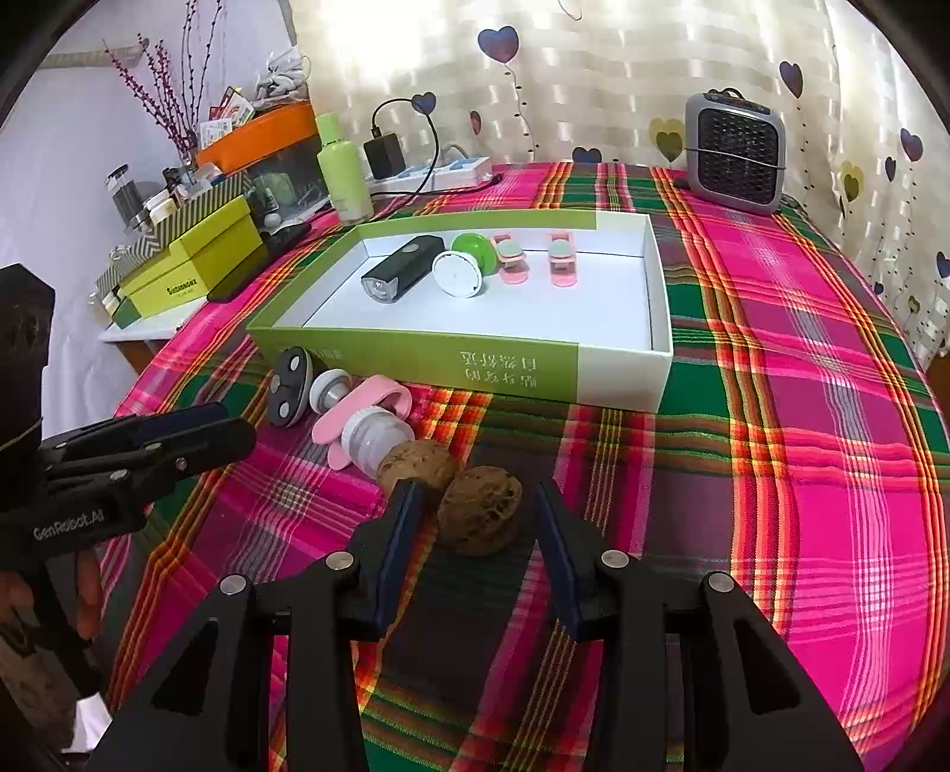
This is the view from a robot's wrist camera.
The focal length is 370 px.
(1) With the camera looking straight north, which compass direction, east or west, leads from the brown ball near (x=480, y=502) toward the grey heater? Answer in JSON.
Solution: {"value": "east"}
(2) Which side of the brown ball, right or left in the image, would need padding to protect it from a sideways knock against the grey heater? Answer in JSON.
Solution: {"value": "right"}
